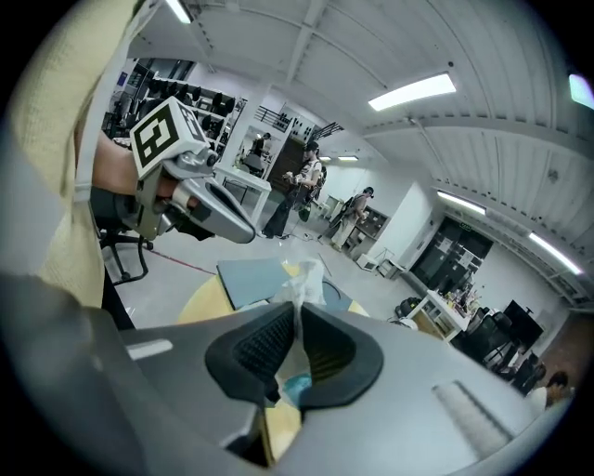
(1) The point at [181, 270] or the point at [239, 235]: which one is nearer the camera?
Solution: point at [239, 235]
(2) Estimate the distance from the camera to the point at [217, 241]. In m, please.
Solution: 1.58
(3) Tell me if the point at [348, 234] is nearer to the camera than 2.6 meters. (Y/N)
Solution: N
